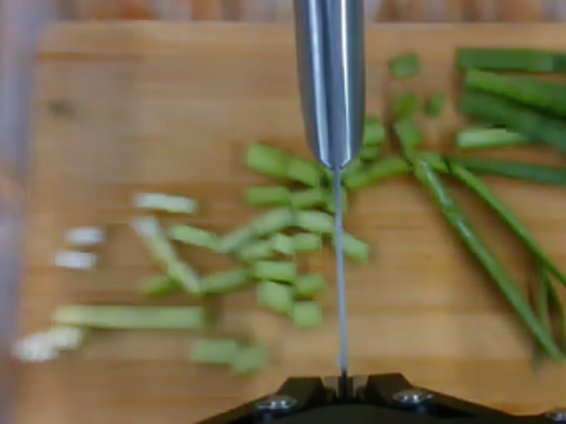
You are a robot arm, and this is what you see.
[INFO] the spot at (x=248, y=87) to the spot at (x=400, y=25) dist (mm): 80
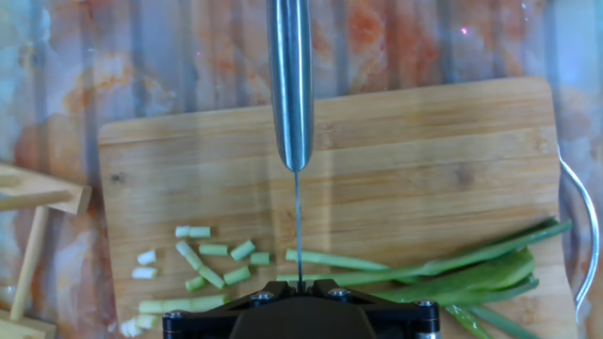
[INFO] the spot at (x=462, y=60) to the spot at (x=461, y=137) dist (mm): 64
